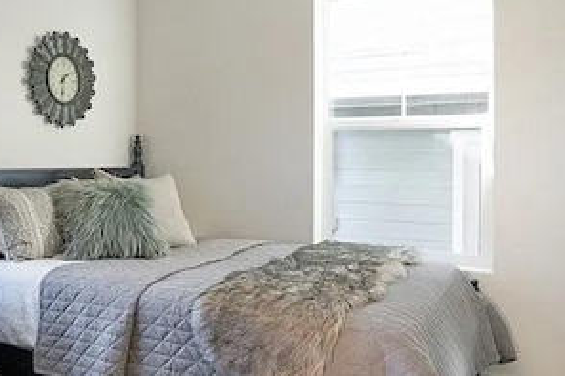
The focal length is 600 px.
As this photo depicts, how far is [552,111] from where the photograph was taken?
10.3ft

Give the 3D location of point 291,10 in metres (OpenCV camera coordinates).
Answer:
(0.04, -1.07, 3.61)

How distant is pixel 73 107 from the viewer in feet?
11.3

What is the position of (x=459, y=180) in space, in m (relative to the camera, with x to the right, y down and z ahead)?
(0.92, -0.05, 3.45)

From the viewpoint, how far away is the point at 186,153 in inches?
155

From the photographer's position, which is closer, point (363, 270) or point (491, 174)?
point (363, 270)

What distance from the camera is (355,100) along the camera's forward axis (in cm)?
365

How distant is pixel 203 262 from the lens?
109 inches

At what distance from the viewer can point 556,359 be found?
3.18m

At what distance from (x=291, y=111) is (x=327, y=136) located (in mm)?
269

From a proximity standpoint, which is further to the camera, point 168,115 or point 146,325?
point 168,115

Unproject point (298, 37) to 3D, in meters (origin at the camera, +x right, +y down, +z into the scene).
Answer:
(0.08, -0.91, 3.61)

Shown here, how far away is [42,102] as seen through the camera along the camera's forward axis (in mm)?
3206

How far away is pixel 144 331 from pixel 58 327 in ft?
1.42

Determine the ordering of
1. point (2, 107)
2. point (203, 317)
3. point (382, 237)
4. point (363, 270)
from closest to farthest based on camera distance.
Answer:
point (203, 317), point (363, 270), point (2, 107), point (382, 237)

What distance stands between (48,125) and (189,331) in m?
1.79

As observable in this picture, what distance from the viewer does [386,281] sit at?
2.39 metres

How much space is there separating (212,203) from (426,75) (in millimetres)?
1486

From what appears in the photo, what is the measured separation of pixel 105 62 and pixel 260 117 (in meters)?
1.09

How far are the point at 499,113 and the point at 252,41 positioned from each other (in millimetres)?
1446

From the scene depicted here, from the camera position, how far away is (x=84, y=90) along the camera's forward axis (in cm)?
354

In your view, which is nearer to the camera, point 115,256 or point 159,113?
point 115,256

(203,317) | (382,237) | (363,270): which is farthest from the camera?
(382,237)
